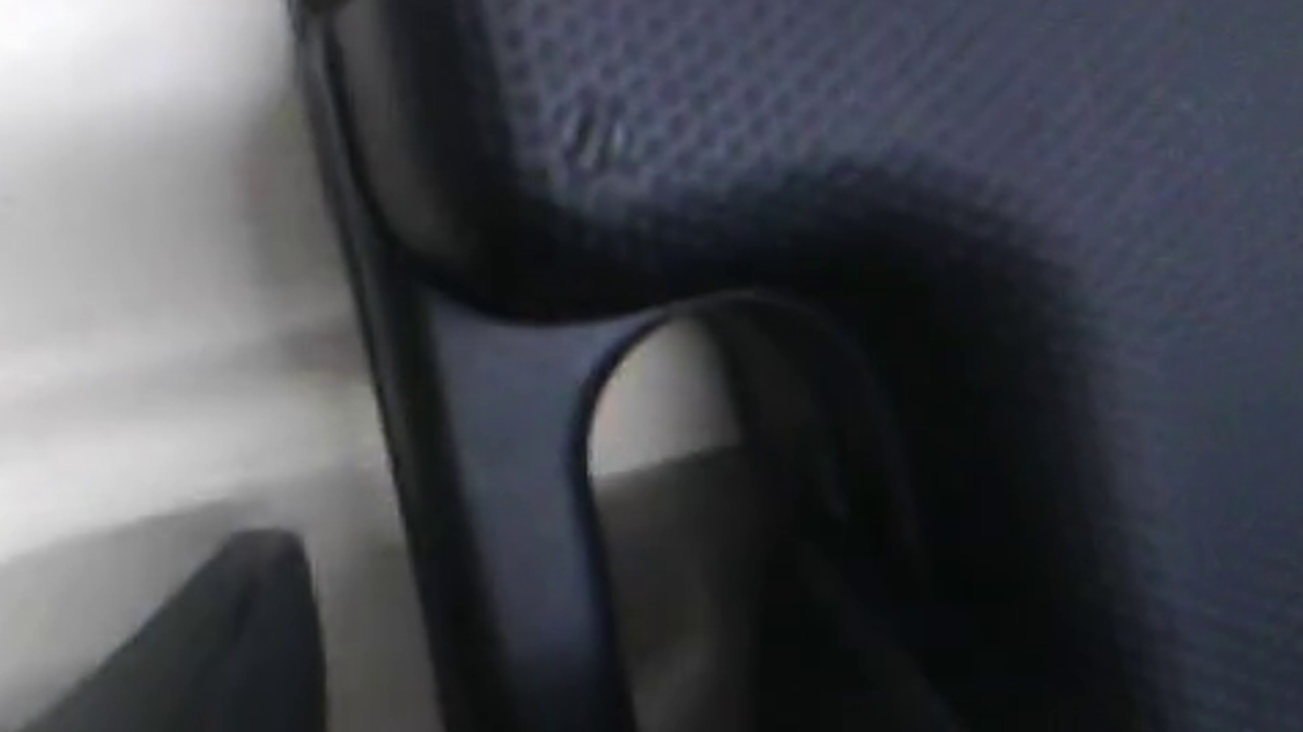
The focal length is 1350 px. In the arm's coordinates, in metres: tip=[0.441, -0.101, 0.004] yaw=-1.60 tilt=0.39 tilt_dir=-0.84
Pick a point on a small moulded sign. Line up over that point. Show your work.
Small moulded sign: pixel (599, 141)
Spot straight below the gripper: (548, 682)
Offset right in the image ≈ -0.005 m (measured in the arm's xy plane; from this camera angle, the point appears right of the landing spot)
Offset up in the image ≈ 0.047 m
Image right, in the arm's axes = (cos(yaw), sin(yaw)) = (cos(-1.60), sin(-1.60)) = (-0.029, -1.000)
Image up, in the arm's axes = (-sin(yaw), cos(yaw)) = (1.000, -0.029)
Move = offset right * image right + offset up * image up = -0.005 * (-0.029, -1.000) + 0.047 * (1.000, -0.029) = (0.047, 0.004) m
New position = tip + move = (0.441, -0.101) + (0.047, 0.004) = (0.488, -0.097) m
Length of the move = sqrt(0.047^2 + 0.004^2) = 0.047 m
Lined up before moving (within 0.02 m)? 0.047 >= 0.02, so no
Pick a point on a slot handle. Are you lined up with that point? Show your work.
Slot handle: pixel (495, 546)
Spot straight below the gripper: (548, 682)
Offset right in the image ≈ -0.007 m
Offset up in the image ≈ 0.016 m
Image right, in the arm's axes = (cos(yaw), sin(yaw)) = (cos(-1.60), sin(-1.60)) = (-0.029, -1.000)
Image up, in the arm's axes = (-sin(yaw), cos(yaw)) = (1.000, -0.029)
Move = offset right * image right + offset up * image up = -0.007 * (-0.029, -1.000) + 0.016 * (1.000, -0.029) = (0.016, 0.007) m
New position = tip + move = (0.441, -0.101) + (0.016, 0.007) = (0.457, -0.094) m
Length of the move = sqrt(0.016^2 + 0.007^2) = 0.017 m
Lined up (within 0.02 m)? 0.017 < 0.02, so yes
